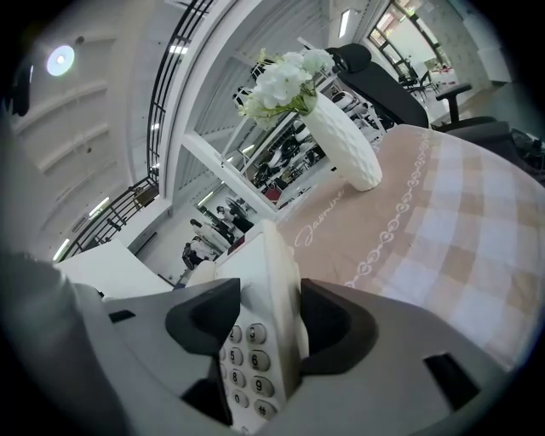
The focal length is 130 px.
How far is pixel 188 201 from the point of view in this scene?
15.056 feet

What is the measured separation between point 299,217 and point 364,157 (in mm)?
235

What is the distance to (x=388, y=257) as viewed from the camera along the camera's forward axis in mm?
116

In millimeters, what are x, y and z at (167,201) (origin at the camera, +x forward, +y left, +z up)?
(3274, 3144, 478)

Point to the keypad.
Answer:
[247,367]

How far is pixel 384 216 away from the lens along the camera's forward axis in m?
0.153

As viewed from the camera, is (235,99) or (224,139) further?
(224,139)

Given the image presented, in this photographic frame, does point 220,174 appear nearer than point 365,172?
No

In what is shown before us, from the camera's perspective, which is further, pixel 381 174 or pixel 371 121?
pixel 371 121

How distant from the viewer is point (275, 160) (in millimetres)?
1730

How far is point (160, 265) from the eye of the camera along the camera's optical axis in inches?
130.77

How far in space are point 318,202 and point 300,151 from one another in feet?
4.710

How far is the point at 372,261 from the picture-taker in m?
0.131

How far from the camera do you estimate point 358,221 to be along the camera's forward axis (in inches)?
7.53

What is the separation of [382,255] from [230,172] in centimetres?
222.1

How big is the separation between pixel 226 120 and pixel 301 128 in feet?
8.500

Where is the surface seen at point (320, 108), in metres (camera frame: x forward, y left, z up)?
(0.156, -0.076, 0.167)

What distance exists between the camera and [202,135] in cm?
259.6
